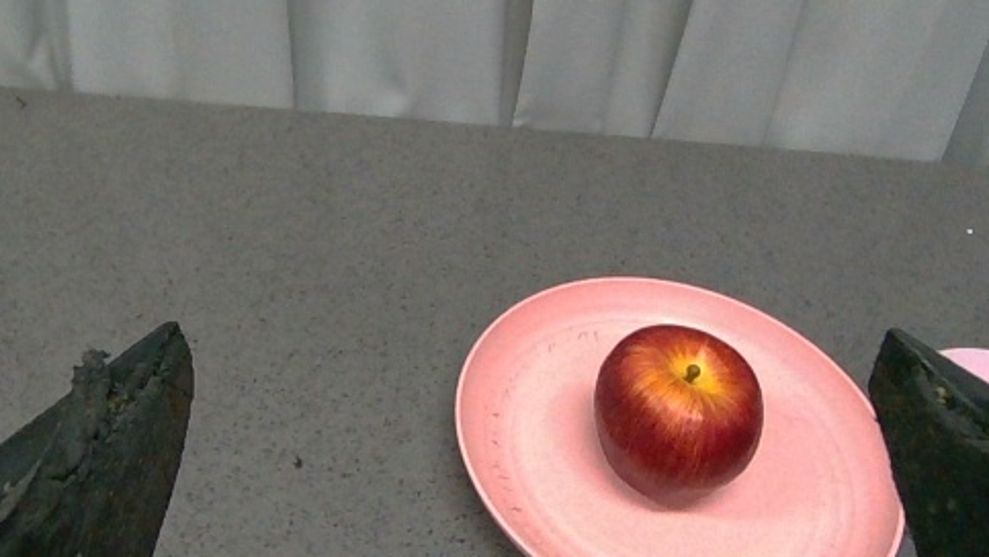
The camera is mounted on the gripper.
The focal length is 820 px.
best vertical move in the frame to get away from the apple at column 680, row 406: up
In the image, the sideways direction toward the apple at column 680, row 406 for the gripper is right.
